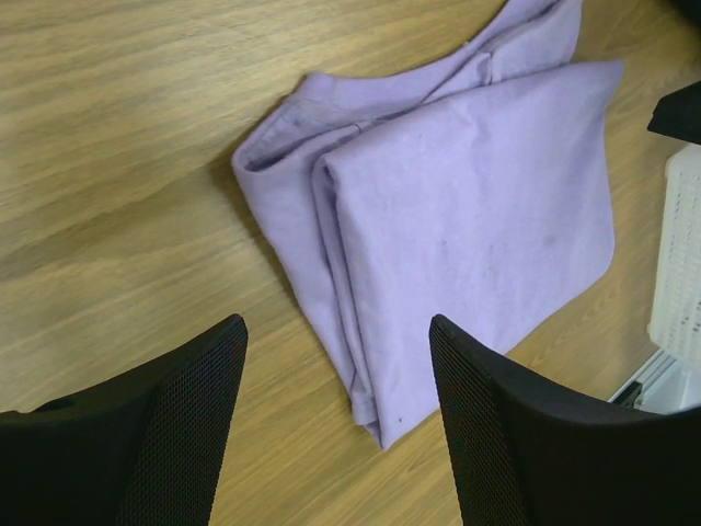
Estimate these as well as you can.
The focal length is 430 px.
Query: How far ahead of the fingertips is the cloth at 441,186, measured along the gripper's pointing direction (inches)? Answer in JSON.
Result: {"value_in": 4.4}
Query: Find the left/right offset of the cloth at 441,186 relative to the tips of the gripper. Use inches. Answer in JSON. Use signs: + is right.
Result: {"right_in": 2.3}
